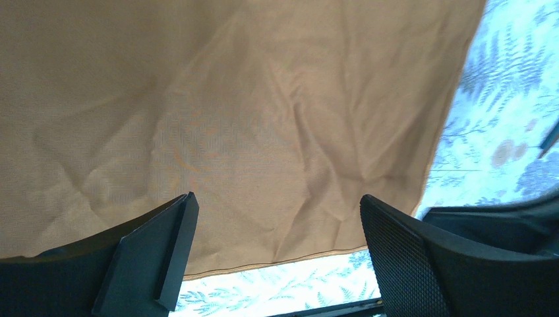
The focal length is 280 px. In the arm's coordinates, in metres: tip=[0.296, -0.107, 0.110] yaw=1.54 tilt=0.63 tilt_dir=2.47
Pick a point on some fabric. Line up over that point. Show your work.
Fabric: pixel (264, 105)
Spot straight below the gripper: (231, 144)
Offset right in the image: about 0.028 m
Offset up in the image: about 0.030 m
Image right, in the arm's axes = (cos(yaw), sin(yaw)) = (cos(1.54), sin(1.54)) = (0.031, 1.000)
Image up, in the arm's axes = (-sin(yaw), cos(yaw)) = (-1.000, 0.031)
Move = offset right * image right + offset up * image up = 0.028 * (0.031, 1.000) + 0.030 * (-1.000, 0.031) = (-0.029, 0.029) m
New position = tip + move = (0.296, -0.107) + (-0.029, 0.029) = (0.267, -0.078) m
Distance to move = sqrt((-0.029)^2 + 0.029^2) = 0.041 m
Lined up to begin with (within 0.02 m)? 0.041 >= 0.02, so no
